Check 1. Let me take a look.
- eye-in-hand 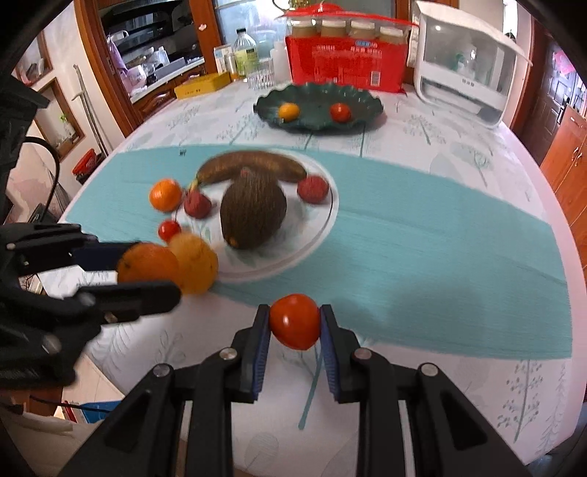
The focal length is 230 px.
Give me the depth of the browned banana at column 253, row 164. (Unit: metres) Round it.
0.25 m
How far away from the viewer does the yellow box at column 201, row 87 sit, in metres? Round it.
0.52 m
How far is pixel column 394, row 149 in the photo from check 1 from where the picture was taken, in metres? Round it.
0.29 m
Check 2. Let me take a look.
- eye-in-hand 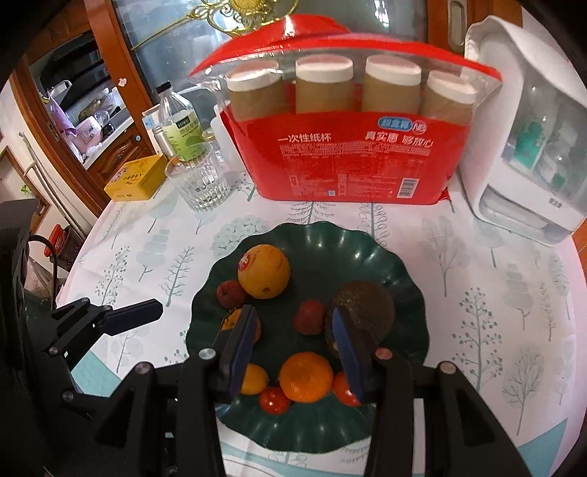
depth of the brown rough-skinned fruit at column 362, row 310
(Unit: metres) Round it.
0.16 m
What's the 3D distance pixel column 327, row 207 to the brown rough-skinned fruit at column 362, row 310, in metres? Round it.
0.18 m
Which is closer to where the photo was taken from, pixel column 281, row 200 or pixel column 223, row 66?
Pixel column 223, row 66
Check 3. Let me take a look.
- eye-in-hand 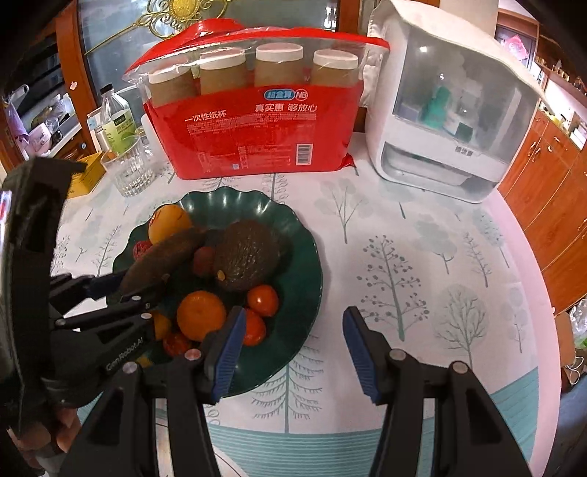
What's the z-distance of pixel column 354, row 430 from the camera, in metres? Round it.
0.15 m
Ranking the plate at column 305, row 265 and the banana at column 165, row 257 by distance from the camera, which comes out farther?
The plate
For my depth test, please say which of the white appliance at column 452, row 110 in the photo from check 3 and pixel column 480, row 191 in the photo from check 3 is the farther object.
Pixel column 480, row 191 in the photo from check 3
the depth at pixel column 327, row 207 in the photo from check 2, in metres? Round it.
0.30 m
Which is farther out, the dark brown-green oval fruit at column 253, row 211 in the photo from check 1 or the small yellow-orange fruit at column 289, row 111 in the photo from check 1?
The small yellow-orange fruit
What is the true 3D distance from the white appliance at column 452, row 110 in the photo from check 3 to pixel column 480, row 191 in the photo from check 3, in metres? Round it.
0.16 m
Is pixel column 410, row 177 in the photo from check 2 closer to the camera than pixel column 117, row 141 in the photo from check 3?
Yes
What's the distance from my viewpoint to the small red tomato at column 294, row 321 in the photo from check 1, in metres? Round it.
0.10 m
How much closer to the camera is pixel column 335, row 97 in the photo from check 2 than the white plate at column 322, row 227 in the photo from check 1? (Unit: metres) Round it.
0.05 m
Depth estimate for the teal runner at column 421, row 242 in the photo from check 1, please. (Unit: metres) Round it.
0.20 m
